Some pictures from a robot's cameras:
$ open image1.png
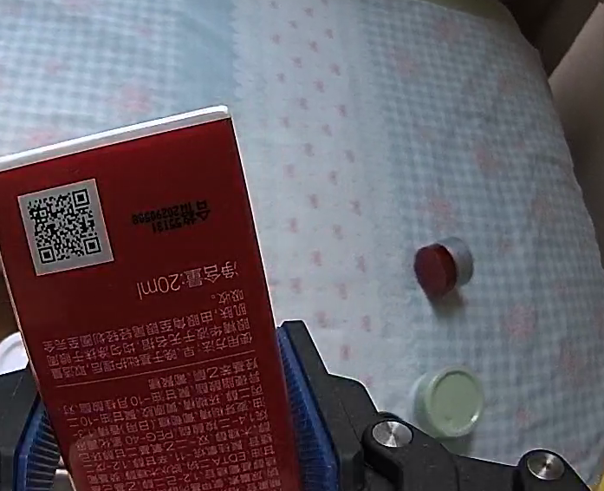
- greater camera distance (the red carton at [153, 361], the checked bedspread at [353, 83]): the checked bedspread
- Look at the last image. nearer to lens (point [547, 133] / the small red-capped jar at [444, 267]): the small red-capped jar at [444, 267]
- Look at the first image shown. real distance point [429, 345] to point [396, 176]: 0.191 m
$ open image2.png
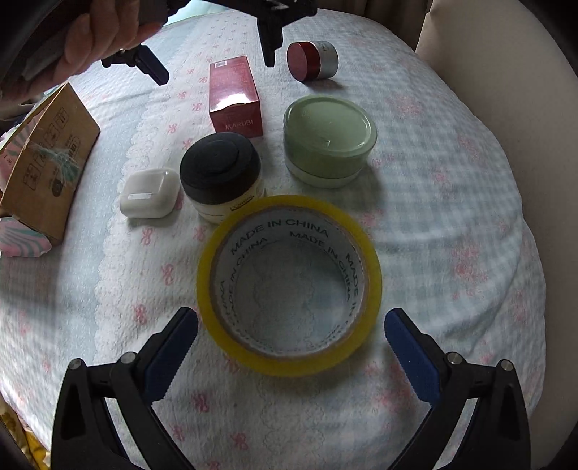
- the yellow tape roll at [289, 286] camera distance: 0.137 m
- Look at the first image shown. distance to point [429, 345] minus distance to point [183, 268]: 0.460 m
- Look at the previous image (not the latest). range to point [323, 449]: 0.080 m
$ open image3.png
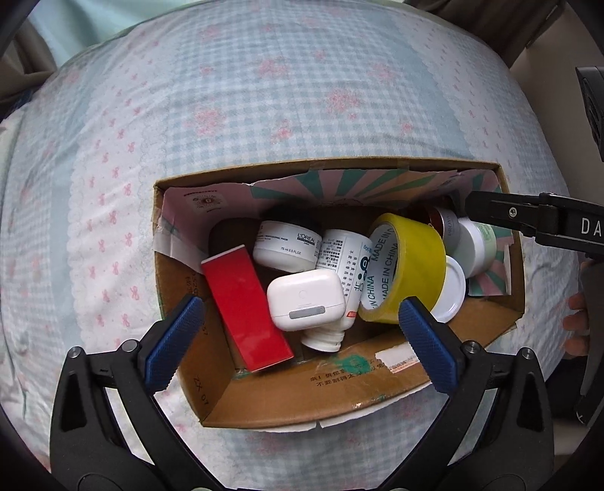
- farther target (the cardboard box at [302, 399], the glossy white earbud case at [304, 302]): the glossy white earbud case
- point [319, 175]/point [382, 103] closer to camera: point [319, 175]
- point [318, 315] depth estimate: 0.176 m
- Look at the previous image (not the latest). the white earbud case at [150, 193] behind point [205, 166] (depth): 0.025 m
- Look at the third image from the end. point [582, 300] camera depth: 0.625 m
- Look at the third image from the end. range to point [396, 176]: 0.599 m
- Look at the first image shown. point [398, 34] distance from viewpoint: 0.687 m
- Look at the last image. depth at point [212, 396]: 0.134 m
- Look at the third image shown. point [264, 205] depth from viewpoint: 0.190 m
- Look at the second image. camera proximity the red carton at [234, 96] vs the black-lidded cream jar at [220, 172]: the black-lidded cream jar
